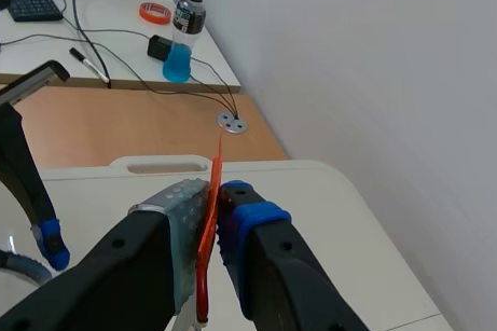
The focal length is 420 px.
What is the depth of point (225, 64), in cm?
117.7
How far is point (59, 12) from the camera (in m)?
1.05
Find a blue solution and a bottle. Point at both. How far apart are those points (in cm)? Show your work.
Blue solution: pixel (178, 65), depth: about 102.9 cm
Bottle: pixel (190, 12), depth: about 92.7 cm
Offset in the image plane: about 9.8 cm
Depth offset = 102.9 - 92.7 = 10.2 cm
Total distance = sqrt(offset in the image plane^2 + depth offset^2) = sqrt(9.8^2 + 10.2^2) = 14.1 cm
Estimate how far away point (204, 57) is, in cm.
115.8
